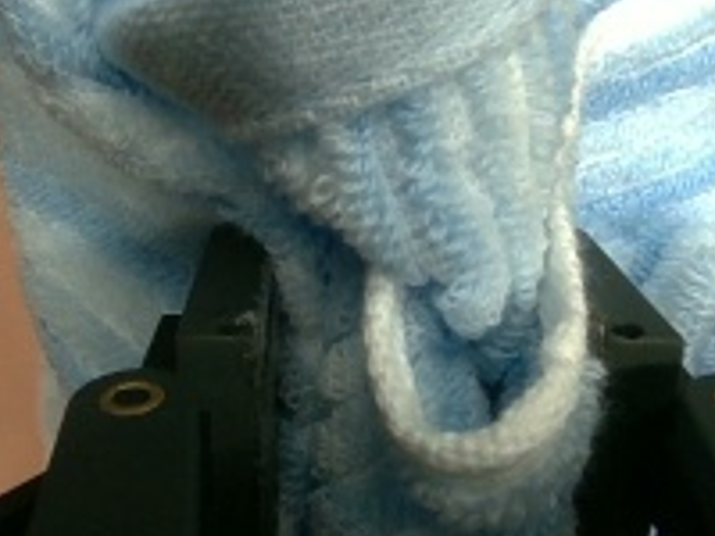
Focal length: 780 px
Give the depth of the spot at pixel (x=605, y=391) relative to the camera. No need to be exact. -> The depth is 8 cm.
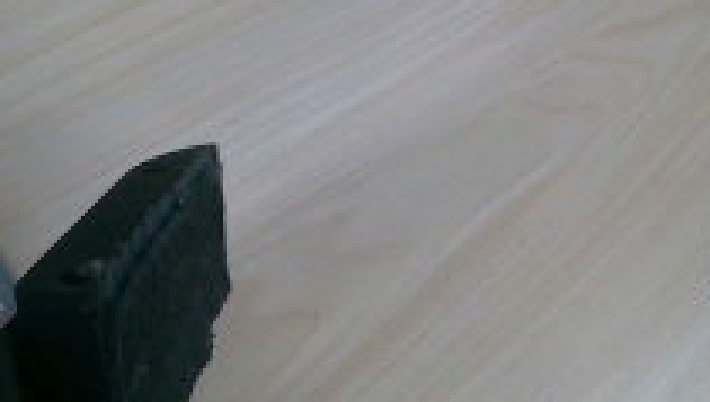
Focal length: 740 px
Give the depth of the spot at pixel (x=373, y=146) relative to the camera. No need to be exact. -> The depth is 28 cm.
